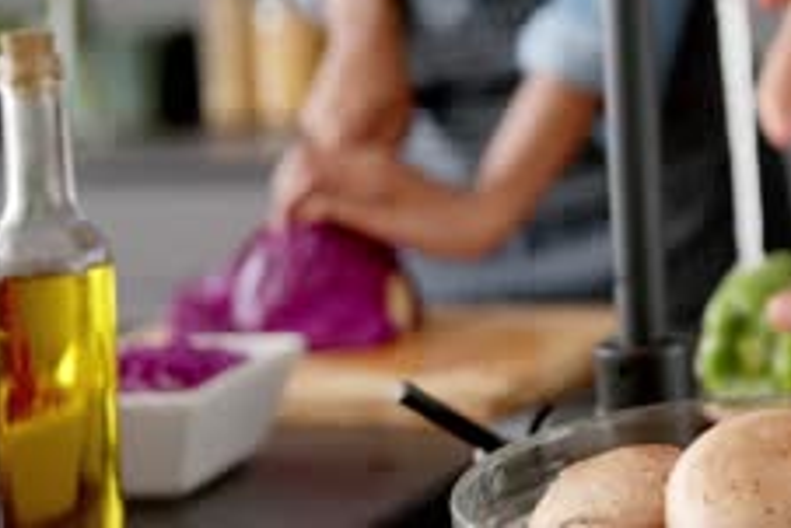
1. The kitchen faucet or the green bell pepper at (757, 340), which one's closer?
The kitchen faucet.
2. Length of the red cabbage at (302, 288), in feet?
0.5 feet.
